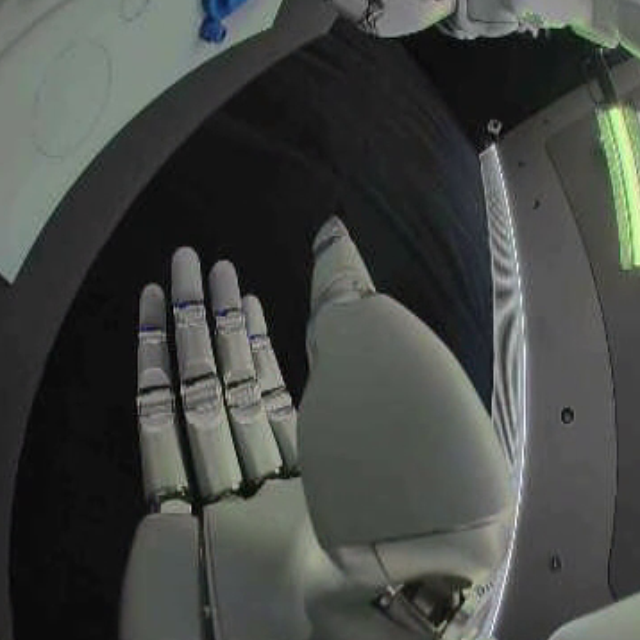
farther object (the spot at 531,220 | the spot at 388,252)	spot at 531,220
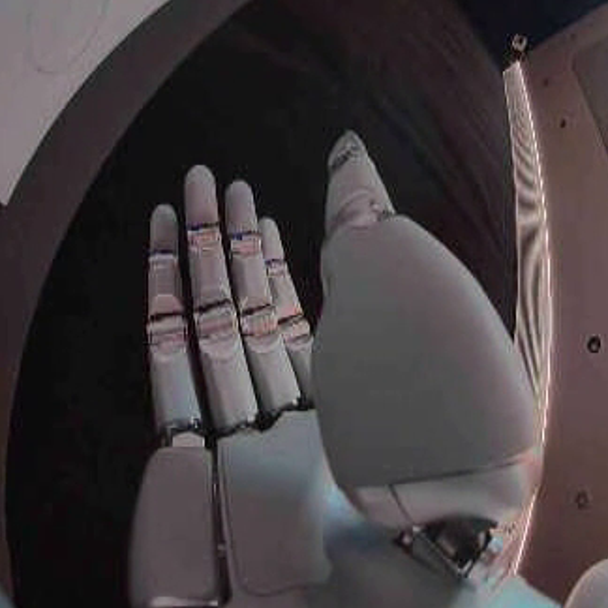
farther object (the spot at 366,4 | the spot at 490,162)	spot at 490,162
